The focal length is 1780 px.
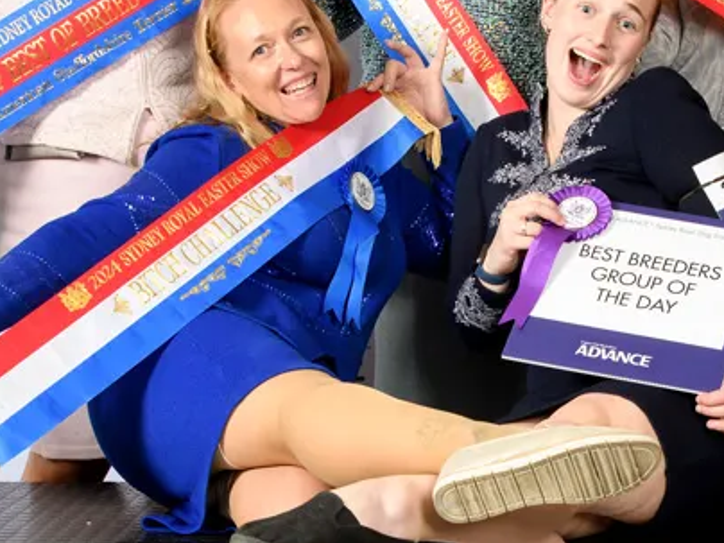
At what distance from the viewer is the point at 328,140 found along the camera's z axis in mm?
2654

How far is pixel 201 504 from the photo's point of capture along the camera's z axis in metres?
2.39

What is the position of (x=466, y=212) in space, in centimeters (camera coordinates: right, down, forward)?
(15, -9, 258)

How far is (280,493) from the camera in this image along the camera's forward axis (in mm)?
2304

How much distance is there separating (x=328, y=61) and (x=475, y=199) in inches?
12.6

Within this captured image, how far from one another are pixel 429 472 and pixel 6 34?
1109 millimetres

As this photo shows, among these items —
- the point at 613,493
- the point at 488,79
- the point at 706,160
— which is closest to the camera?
the point at 613,493

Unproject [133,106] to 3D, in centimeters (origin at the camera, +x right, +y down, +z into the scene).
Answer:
(-38, -27, 295)

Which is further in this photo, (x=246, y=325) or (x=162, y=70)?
(x=162, y=70)

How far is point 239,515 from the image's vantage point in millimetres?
2339

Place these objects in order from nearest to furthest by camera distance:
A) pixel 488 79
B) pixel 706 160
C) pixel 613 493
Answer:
pixel 613 493
pixel 706 160
pixel 488 79

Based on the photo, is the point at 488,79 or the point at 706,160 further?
the point at 488,79

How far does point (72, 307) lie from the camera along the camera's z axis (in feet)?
8.22

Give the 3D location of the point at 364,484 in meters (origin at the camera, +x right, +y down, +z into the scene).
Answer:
(0.00, 0.25, 2.09)

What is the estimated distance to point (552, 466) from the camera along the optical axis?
1.94 metres

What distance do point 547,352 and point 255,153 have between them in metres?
0.55

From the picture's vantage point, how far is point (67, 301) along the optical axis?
8.22 feet

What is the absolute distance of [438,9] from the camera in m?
2.87

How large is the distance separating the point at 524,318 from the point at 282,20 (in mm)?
573

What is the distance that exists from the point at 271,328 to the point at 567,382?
1.43 ft

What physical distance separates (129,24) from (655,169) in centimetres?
93

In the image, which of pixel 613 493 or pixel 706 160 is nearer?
pixel 613 493

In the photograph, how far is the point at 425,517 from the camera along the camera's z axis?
2.08 metres
